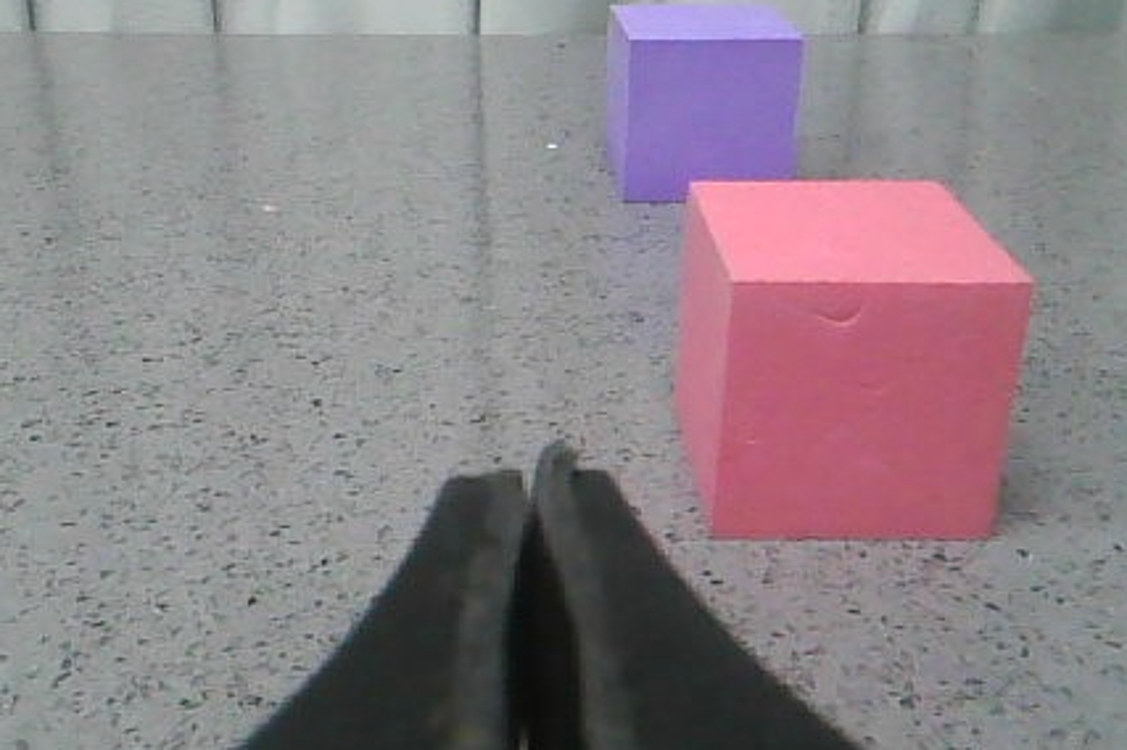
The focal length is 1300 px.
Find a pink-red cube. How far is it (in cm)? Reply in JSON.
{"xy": [853, 310], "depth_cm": 25.7}
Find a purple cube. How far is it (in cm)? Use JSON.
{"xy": [708, 77], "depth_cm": 44.7}
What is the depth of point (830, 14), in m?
0.70
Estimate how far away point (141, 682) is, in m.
0.23
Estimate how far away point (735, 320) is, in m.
0.26
